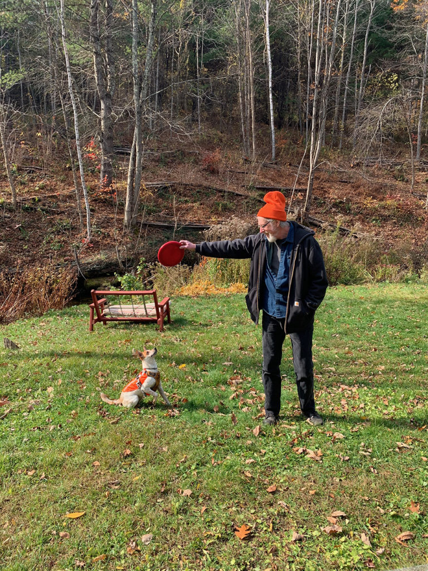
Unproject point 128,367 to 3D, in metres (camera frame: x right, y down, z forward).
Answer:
(-1.24, 1.18, 5.67)

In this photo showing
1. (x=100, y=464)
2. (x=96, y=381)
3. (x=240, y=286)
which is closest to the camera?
(x=100, y=464)

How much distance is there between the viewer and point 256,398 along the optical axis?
486 centimetres

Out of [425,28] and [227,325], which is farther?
[425,28]

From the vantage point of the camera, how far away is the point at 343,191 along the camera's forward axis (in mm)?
22078

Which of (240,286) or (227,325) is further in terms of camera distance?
(240,286)

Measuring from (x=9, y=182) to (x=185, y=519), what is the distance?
16.6 m

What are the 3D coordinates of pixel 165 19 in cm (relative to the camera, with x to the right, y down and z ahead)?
(-299, -1634, 2405)

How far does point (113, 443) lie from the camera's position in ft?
12.6

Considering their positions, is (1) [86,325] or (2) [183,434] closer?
(2) [183,434]

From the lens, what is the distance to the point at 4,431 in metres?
4.07

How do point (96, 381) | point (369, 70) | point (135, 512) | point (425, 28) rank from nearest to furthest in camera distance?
point (135, 512)
point (96, 381)
point (425, 28)
point (369, 70)

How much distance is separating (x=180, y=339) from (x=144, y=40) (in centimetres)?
1184

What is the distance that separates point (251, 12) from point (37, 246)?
964 inches

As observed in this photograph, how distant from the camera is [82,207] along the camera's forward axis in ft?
52.9

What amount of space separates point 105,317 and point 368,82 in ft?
105

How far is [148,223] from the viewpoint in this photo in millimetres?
15797

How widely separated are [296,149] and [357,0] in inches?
389

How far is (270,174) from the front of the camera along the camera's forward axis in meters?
23.6

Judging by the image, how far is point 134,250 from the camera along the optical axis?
14195 mm

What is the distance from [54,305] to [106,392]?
6676 mm

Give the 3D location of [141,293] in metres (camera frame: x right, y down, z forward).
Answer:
(-1.37, 0.14, 7.37)

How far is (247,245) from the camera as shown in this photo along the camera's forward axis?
389 centimetres
